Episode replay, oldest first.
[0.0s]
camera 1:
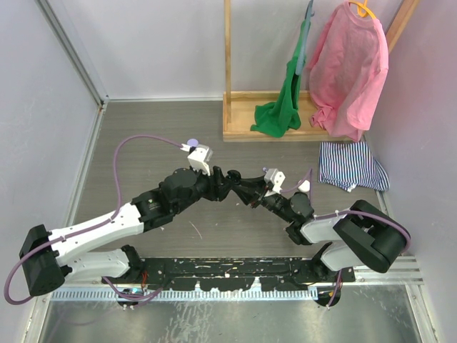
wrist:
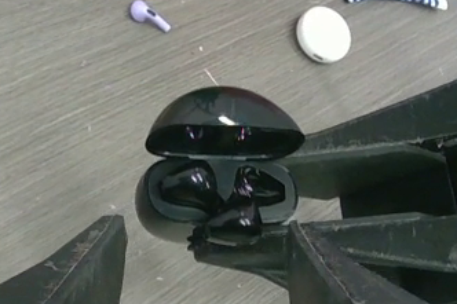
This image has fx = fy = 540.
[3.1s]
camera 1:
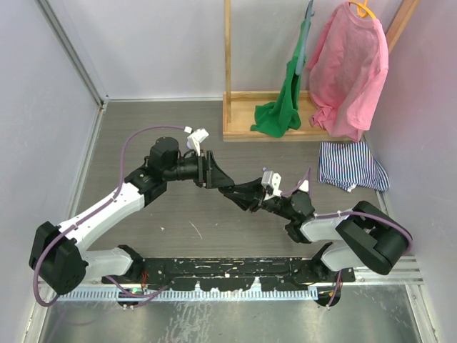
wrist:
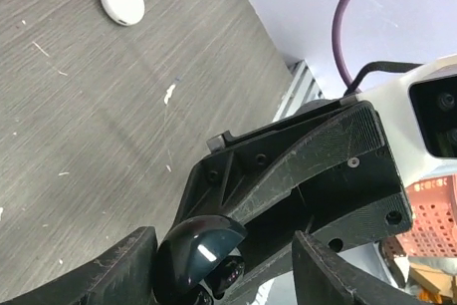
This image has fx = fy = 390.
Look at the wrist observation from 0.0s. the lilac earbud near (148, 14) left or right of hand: Left
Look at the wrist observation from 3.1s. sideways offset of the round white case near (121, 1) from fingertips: Left 11.1cm
